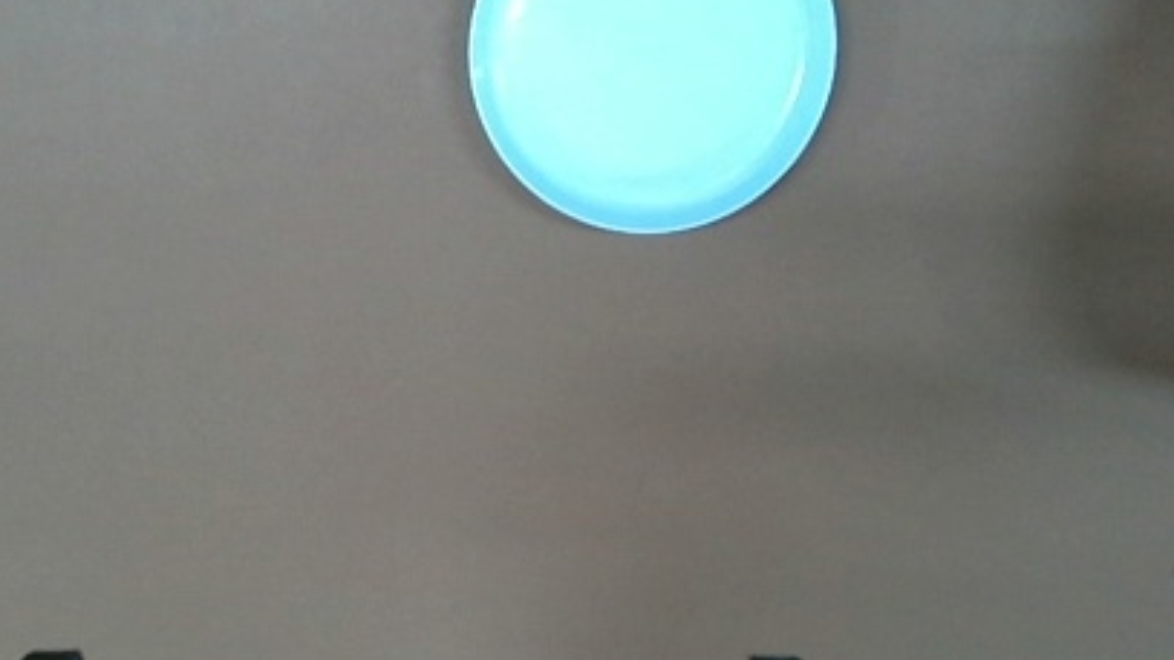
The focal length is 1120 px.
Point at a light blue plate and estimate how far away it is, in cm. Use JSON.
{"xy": [653, 27], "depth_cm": 57.8}
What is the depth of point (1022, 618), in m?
0.63
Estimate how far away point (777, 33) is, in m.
0.57
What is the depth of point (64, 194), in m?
0.63
